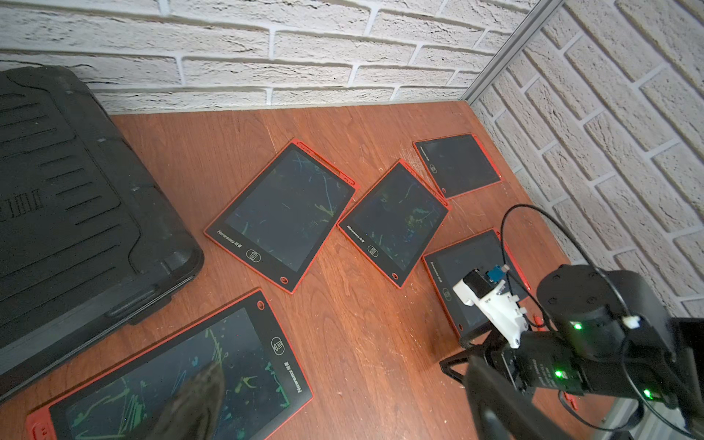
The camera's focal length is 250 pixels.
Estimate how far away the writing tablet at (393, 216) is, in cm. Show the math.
Actual size ≈ 14.1 cm
Endpoints: (367, 192), (425, 247)
Apparent size = sqrt((425 - 367)^2 + (247 - 192)^2) = 80 px
Distance from the camera = focal length * actual size / apparent size = 250 * 14.1 / 80 = 44.1 cm
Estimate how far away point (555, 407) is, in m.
0.407
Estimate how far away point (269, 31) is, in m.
0.373
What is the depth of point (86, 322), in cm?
20.8
